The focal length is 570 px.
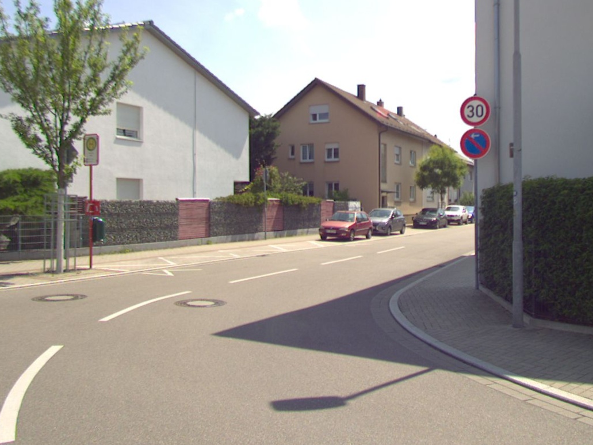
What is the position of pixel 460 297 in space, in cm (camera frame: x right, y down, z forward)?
(311, 137, 1069)

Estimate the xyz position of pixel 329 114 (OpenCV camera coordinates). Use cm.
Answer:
(248, -760, 4126)

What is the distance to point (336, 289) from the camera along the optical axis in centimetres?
1199

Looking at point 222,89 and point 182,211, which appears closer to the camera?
point 182,211

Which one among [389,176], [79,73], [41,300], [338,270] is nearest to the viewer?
[41,300]

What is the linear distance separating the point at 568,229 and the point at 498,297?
264 centimetres

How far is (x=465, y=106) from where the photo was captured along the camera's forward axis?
11030 mm

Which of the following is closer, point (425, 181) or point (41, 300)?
point (41, 300)

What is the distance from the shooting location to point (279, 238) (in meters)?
28.0

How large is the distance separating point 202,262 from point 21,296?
23.7 feet

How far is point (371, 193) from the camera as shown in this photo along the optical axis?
3986 centimetres

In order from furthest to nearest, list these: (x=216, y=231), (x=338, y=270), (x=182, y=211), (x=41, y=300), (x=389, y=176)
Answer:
(x=389, y=176)
(x=216, y=231)
(x=182, y=211)
(x=338, y=270)
(x=41, y=300)

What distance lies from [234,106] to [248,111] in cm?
101

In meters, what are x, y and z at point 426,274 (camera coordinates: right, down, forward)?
(3.42, 1.33, 14.86)

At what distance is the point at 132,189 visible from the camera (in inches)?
933

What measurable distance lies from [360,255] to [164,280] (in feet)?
27.5

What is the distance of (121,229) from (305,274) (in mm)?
7764

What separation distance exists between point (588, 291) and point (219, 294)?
652 centimetres

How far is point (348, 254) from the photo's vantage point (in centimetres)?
2045

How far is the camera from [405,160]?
44811mm

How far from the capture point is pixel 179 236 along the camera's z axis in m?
21.8

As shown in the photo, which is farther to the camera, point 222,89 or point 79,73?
point 222,89

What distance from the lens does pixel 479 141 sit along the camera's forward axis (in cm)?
1093
